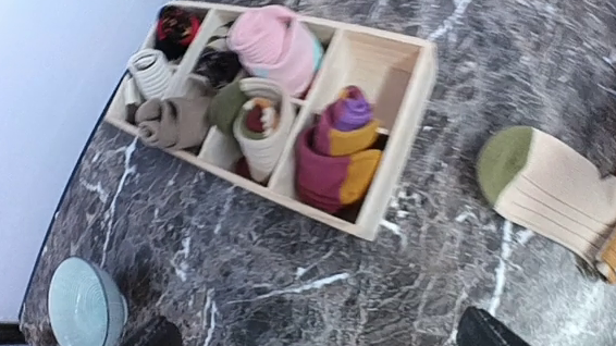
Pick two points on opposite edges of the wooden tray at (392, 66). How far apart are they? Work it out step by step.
Physical span: about 15.8 cm
Edges: (269, 199), (342, 23)
Apparent span = sqrt((342 - 269)^2 + (199 - 23)^2) = 191 px
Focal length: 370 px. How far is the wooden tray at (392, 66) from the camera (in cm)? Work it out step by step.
Depth = focal length * physical span / apparent span = 370 * 15.8 / 191 = 30.6 cm
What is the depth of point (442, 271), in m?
0.270
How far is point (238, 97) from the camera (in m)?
0.292
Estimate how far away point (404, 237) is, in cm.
28.9
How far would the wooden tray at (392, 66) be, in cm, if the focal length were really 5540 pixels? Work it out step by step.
Depth = focal length * physical span / apparent span = 5540 * 15.8 / 191 = 458.3 cm
